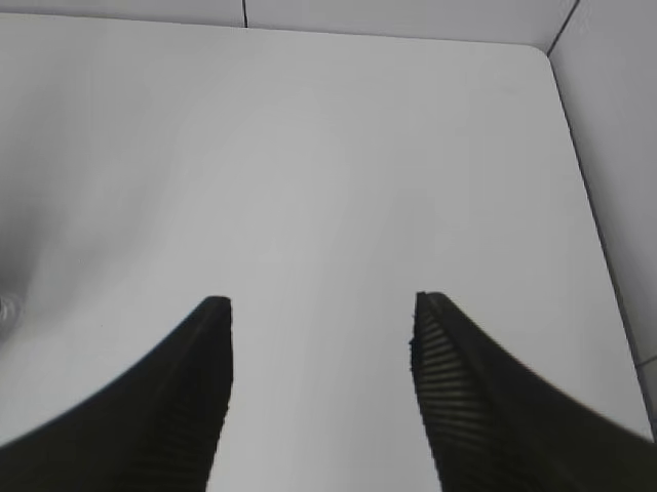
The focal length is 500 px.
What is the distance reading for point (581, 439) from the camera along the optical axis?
0.214ft

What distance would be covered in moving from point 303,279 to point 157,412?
40.2 cm

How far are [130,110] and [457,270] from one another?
388 millimetres

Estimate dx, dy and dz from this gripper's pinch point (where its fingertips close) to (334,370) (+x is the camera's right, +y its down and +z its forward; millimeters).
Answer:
(4, 99, 315)

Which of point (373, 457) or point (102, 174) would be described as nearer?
point (373, 457)

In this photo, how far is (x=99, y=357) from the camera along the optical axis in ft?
1.40

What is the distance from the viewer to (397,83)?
608 millimetres

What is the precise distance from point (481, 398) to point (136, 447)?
49mm

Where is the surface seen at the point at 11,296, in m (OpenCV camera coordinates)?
(-0.279, 0.061, 0.443)

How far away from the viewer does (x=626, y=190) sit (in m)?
0.51

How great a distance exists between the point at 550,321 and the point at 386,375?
0.17 meters

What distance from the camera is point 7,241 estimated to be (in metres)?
0.47

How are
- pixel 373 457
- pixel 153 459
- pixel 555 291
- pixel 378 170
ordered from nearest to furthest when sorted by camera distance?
pixel 153 459 < pixel 373 457 < pixel 555 291 < pixel 378 170

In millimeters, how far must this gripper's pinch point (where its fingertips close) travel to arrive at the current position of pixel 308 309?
344

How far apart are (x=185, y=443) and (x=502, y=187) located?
508 millimetres

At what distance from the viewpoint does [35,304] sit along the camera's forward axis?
44.2 cm

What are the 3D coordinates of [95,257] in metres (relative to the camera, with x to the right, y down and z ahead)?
(-0.217, 0.028, 0.468)

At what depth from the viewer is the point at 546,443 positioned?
0.06 meters

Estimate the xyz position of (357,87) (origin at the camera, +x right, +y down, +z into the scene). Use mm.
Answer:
(32, -166, 600)

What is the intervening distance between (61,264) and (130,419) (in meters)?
0.45

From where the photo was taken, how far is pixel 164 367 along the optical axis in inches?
3.38

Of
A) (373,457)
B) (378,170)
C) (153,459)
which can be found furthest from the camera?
(378,170)

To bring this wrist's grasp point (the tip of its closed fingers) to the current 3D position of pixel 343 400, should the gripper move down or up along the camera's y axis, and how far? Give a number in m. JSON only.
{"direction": "down", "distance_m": 0.120}

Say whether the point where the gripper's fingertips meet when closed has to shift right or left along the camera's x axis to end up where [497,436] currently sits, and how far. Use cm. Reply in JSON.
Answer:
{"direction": "right", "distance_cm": 2.4}

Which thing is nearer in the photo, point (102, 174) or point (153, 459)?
point (153, 459)

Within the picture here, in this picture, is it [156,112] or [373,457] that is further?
[156,112]

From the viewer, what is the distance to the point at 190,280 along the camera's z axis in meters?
0.47
